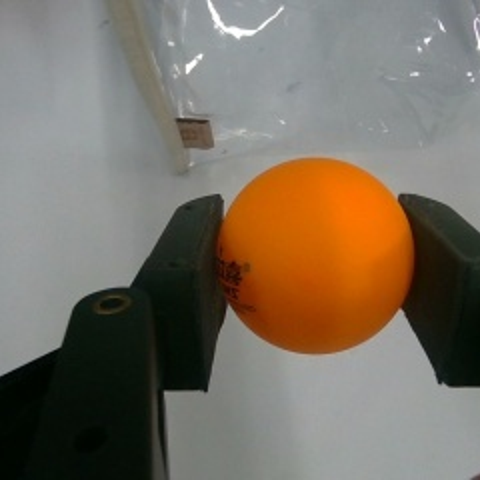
how far away is the orange ball from the camera in this shot
(in cm)
Answer: roughly 8.5 cm
Tell me how wide the orange ball is. (in cm)
Answer: roughly 4.1 cm
